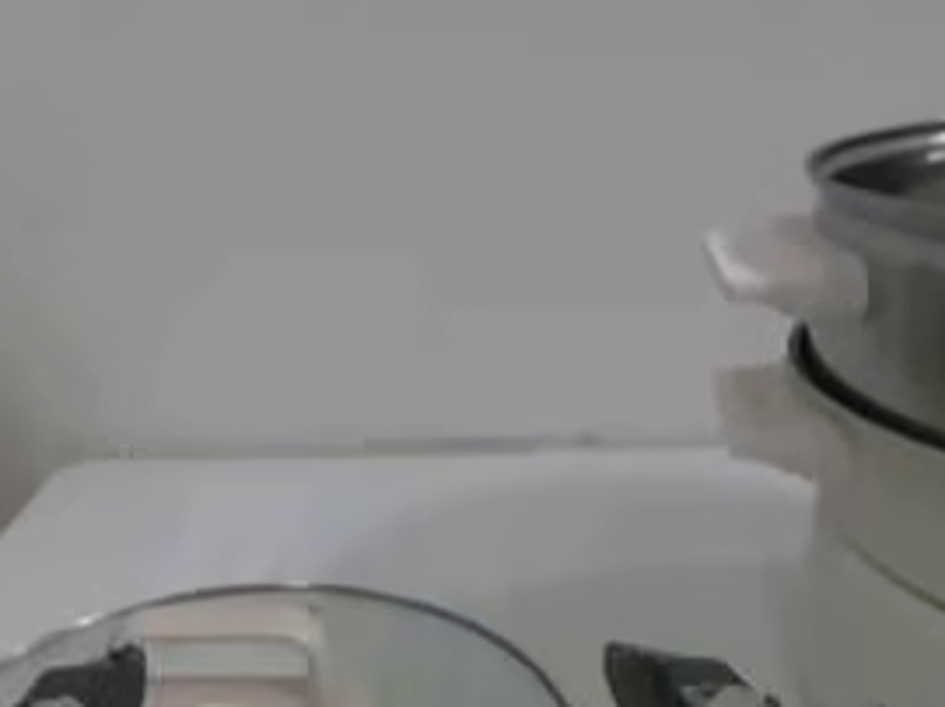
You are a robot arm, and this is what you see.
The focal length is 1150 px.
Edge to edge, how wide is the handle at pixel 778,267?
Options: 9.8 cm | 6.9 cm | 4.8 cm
4.8 cm
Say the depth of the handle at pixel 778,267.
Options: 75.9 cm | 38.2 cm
38.2 cm
